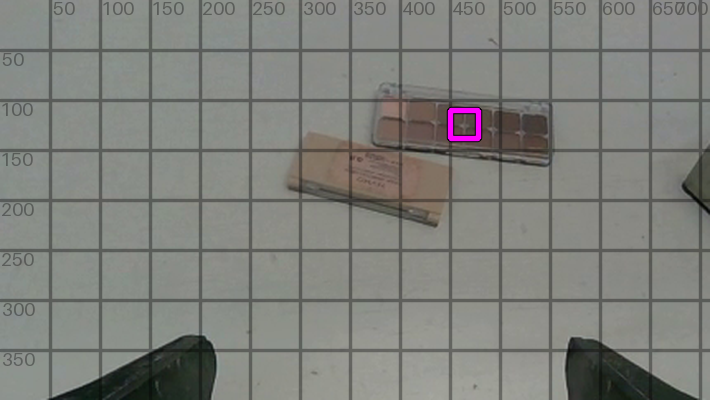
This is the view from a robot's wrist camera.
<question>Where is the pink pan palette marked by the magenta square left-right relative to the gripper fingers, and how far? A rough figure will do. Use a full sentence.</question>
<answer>The arm's lateral step to align the jaws with the pink pan palette marked by the magenta square is 4 centimetres to the right.</answer>
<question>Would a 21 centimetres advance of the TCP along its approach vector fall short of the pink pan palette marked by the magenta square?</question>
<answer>yes</answer>
